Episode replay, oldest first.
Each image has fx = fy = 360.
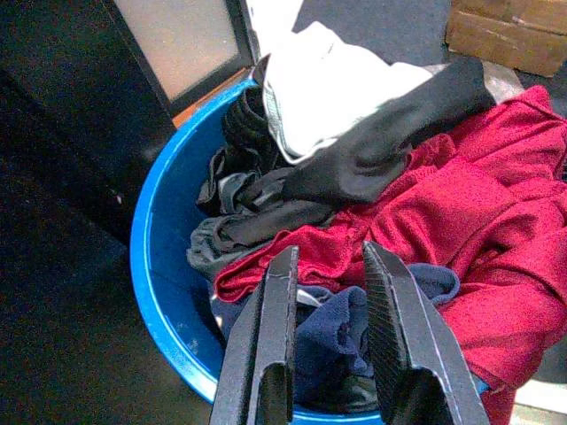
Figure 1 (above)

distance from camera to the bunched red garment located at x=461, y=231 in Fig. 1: 0.24 m
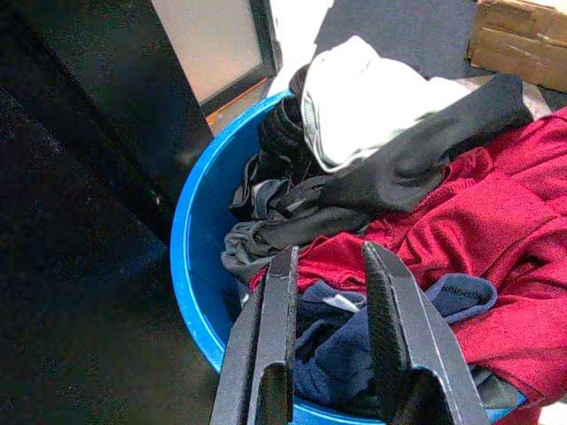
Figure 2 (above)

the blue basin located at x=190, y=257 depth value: 0.30 m
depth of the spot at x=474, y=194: 0.24 m
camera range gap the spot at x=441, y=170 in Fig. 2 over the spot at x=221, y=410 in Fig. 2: 0.20 m
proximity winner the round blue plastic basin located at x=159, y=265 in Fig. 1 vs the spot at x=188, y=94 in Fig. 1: the round blue plastic basin located at x=159, y=265 in Fig. 1
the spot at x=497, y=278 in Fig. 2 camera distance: 0.24 m
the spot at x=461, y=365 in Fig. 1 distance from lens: 0.07 m
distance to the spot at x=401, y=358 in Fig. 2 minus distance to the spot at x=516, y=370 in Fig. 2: -0.13 m
